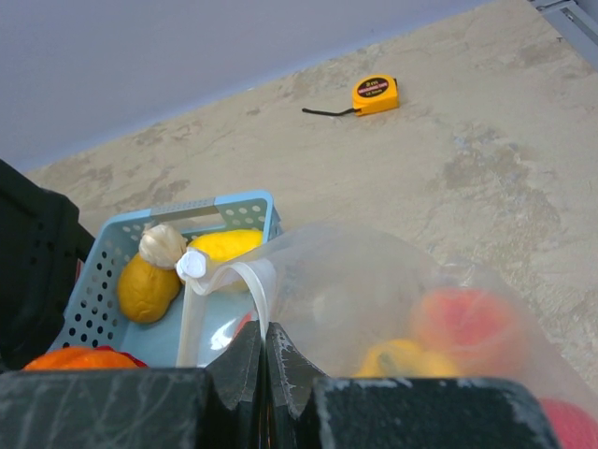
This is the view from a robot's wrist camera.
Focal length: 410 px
1. Under 1 m from the camera, point (29, 59)? Reply YES or NO.
YES.
2. Under 0.12 m from the camera, point (404, 308)? Reply YES or NO.
NO.
3. Under 0.2 m from the camera, point (292, 386)? Reply YES or NO.
YES.
4. Under 0.3 m from the camera, point (162, 56)? Reply YES or NO.
NO.
5. Under 0.6 m from the camera, point (172, 304)? Reply YES or NO.
YES.
6. Under 0.21 m from the camera, point (591, 202)? Reply YES or NO.
NO.
7. Estimate depth: point (354, 167). Give it in m.
That's 0.484 m.
8. How far would I have to move to get from point (292, 386) to point (29, 59) in a straight line (m)?
The distance is about 0.759 m.
